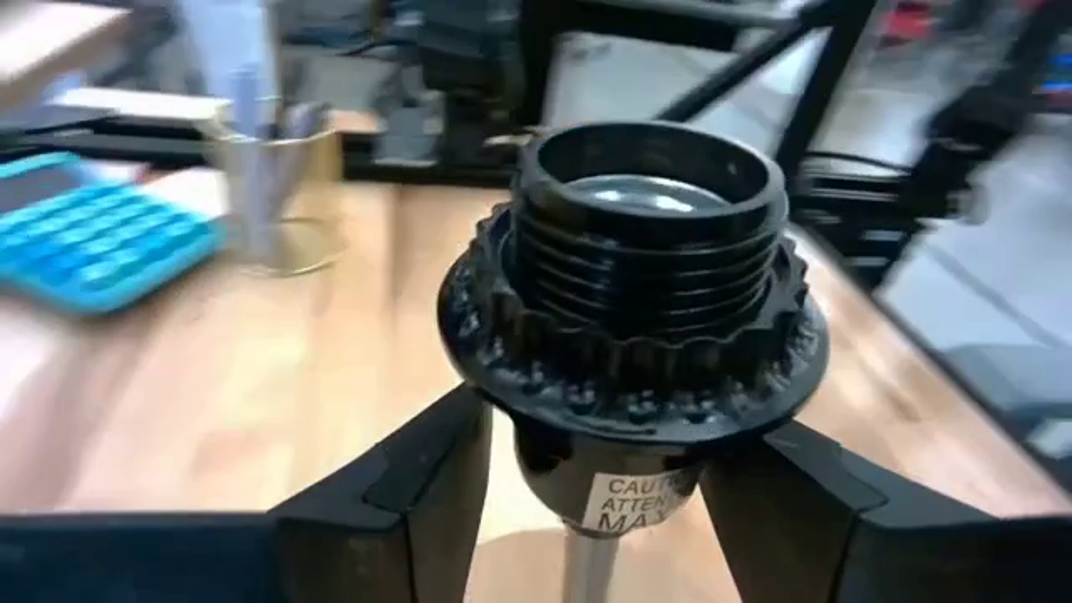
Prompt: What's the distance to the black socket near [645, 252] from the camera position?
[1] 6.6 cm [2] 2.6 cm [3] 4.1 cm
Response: 1

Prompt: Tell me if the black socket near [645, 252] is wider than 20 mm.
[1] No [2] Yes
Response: 2

